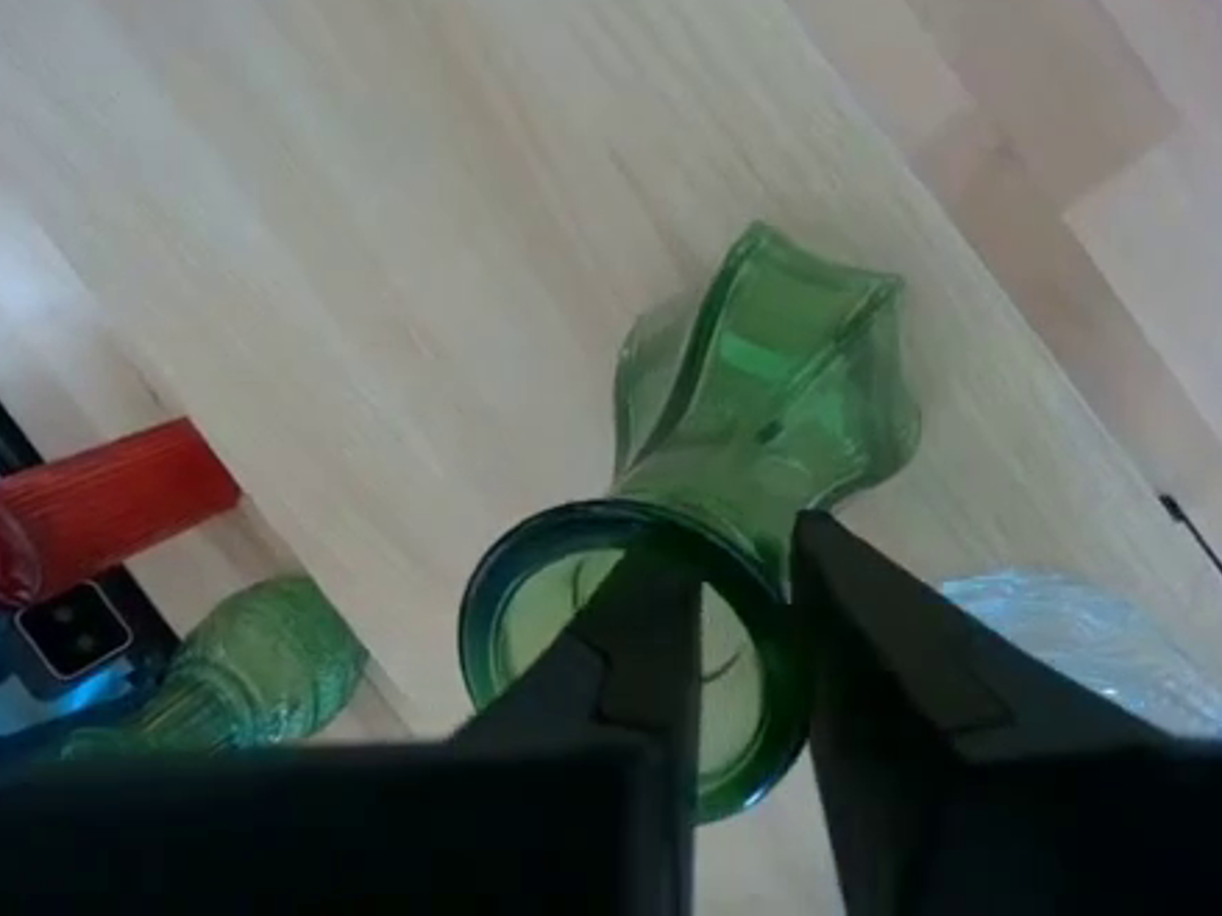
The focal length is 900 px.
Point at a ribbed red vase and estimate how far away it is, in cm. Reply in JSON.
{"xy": [51, 524], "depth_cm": 35.4}
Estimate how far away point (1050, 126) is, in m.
0.310
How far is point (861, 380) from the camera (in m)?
0.169
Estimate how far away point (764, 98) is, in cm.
19.4
